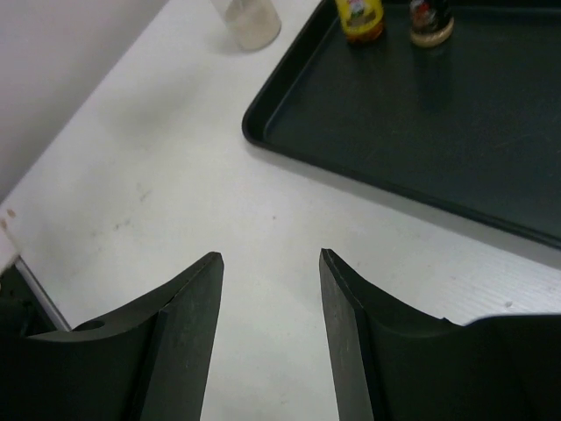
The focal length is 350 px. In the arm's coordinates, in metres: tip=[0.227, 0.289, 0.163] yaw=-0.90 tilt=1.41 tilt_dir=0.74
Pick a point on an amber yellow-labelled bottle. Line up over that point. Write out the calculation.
Amber yellow-labelled bottle: pixel (361, 17)
Where the gripper would land: (350, 324)
Offset right in the picture ≈ 0.056 m
Offset up in the picture ≈ 0.290 m
Picture right, in the arm's axes = (cos(yaw), sin(yaw)) = (cos(-0.90), sin(-0.90)) = (0.622, -0.783)
Picture up, in the arm's axes = (-sin(yaw), cos(yaw)) = (0.783, 0.622)
Move = offset right · picture right + offset up · picture up = 0.056 · (0.622, -0.783) + 0.290 · (0.783, 0.622) = (0.262, 0.137) m
Target = tip + move = (0.227, 0.289) + (0.262, 0.137) = (0.489, 0.426) m
Length of the move = √(0.262² + 0.137²) = 0.296 m
Lined up already (within 0.02 m)? 0.296 ≥ 0.02, so no
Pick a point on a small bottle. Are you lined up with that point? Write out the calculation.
Small bottle: pixel (431, 15)
Where the gripper would land: (350, 324)
Offset right in the picture ≈ 0.117 m
Offset up in the picture ≈ 0.255 m
Picture right, in the arm's axes = (cos(yaw), sin(yaw)) = (cos(-0.90), sin(-0.90)) = (0.622, -0.783)
Picture up, in the arm's axes = (-sin(yaw), cos(yaw)) = (0.783, 0.622)
Move = offset right · picture right + offset up · picture up = 0.117 · (0.622, -0.783) + 0.255 · (0.783, 0.622) = (0.272, 0.067) m
Target = tip + move = (0.227, 0.289) + (0.272, 0.067) = (0.499, 0.356) m
Length of the move = √(0.272² + 0.067²) = 0.280 m
Lined up (within 0.02 m)? 0.280 ≥ 0.02, so no
